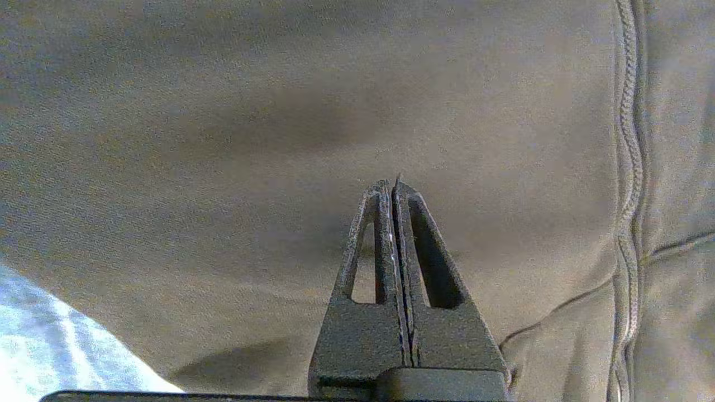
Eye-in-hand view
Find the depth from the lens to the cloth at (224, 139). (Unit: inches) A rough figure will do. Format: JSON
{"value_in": 5}
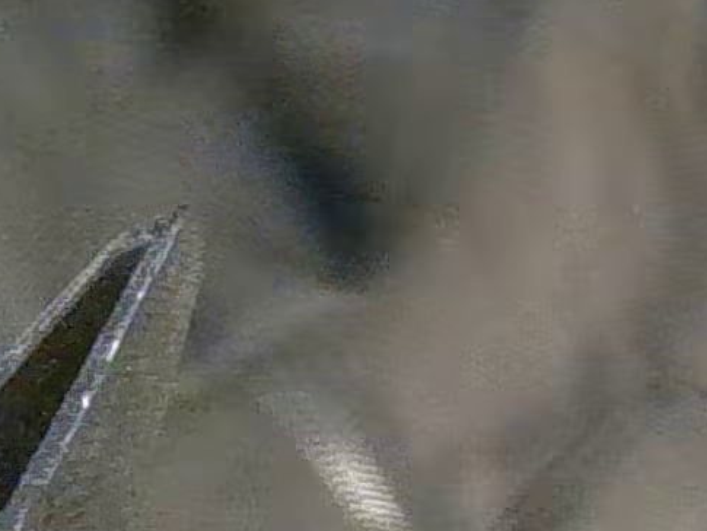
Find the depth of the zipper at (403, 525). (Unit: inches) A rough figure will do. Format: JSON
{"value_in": 10}
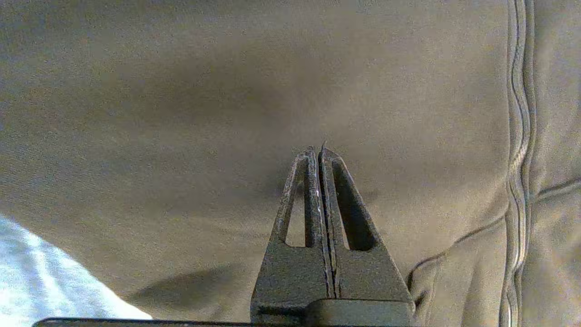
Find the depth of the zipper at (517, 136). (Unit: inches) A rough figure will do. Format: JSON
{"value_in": 8}
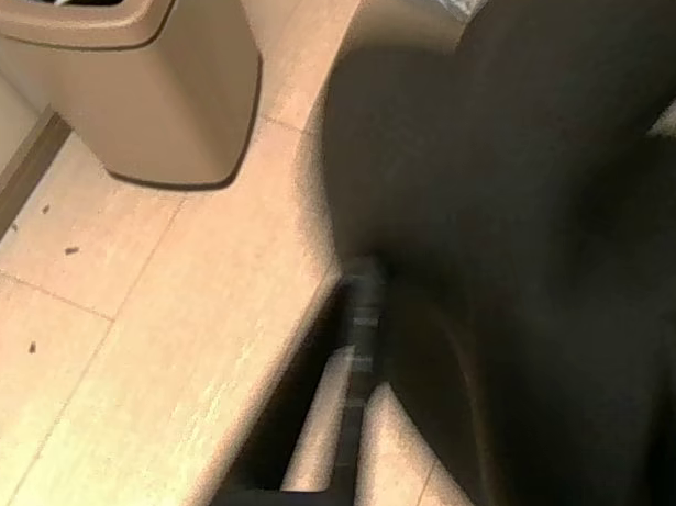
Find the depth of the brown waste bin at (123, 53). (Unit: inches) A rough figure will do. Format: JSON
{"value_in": 29}
